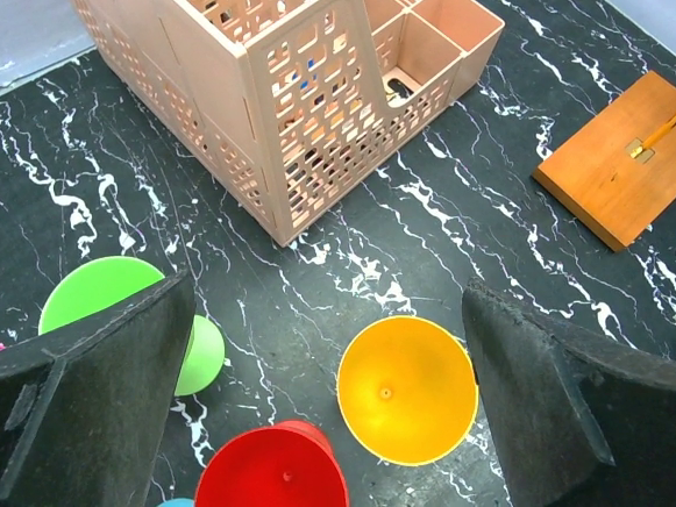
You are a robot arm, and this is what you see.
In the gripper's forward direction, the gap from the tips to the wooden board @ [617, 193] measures 257 millimeters.
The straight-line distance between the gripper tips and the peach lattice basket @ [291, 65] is 155 millimeters.
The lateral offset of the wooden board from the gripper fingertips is 300 millimeters to the right.
